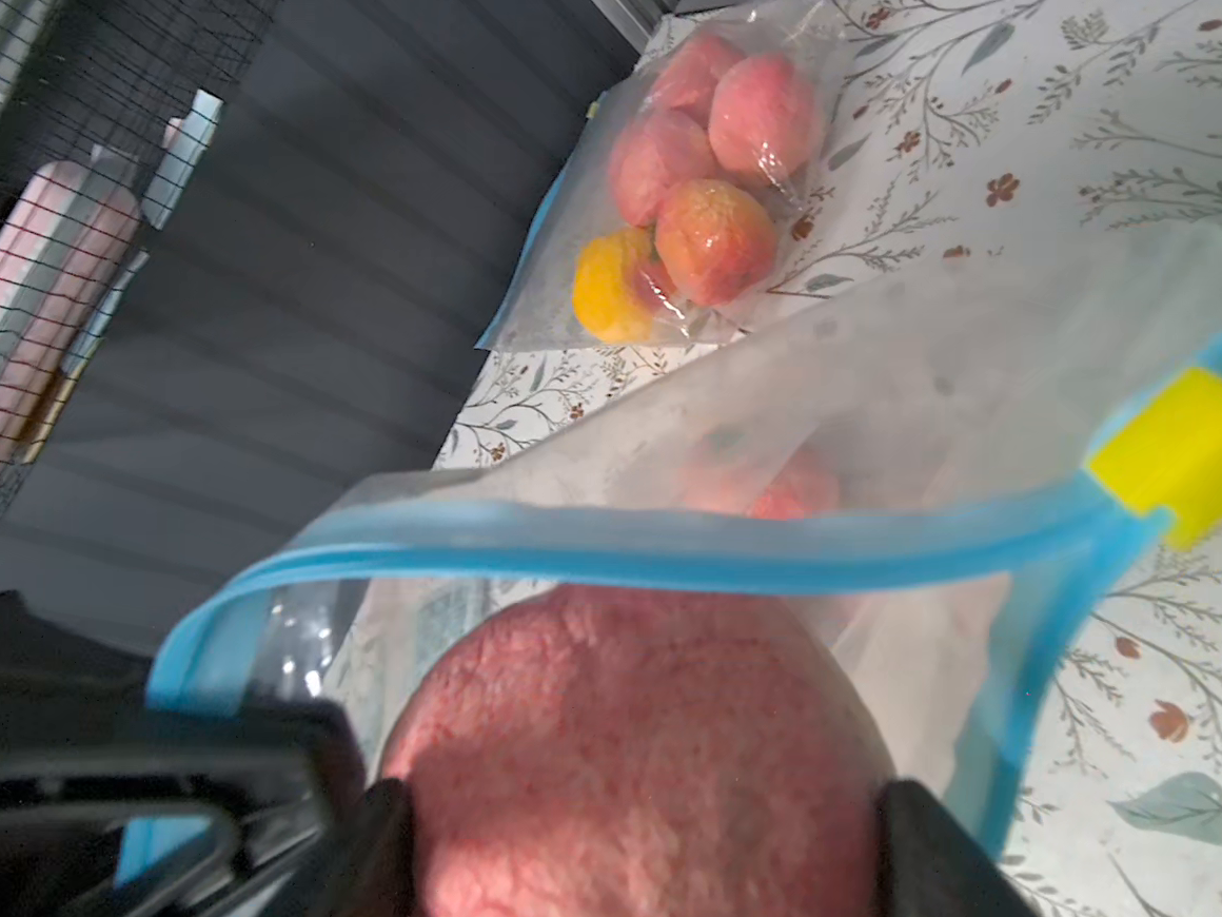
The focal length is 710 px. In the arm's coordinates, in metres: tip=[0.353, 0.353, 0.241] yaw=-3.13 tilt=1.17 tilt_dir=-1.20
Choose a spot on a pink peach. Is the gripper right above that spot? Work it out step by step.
Pink peach: pixel (637, 813)
Spot straight below the gripper: (659, 818)
Offset right in the picture ≈ 0.008 m, ignoring height (the point only appears left of the landing spot because of the viewpoint)
Offset up in the picture ≈ -0.001 m
Picture right, in the arm's axes = (cos(yaw), sin(yaw)) = (cos(-3.13), sin(-3.13)) = (-1.000, -0.012)
Picture up, in the arm's axes = (-sin(yaw), cos(yaw)) = (0.012, -1.000)
Move = offset right × picture right + offset up × picture up = 0.008 × (-1.000, -0.012) + (-0.001) × (0.012, -1.000) = (-0.008, 0.001) m
Target = tip + move = (0.353, 0.353) + (-0.008, 0.001) = (0.345, 0.354) m
Distance to move = √((-0.008)² + 0.001²) = 0.008 m
Lined up (within 0.02 m)? 0.008 < 0.02, so yes
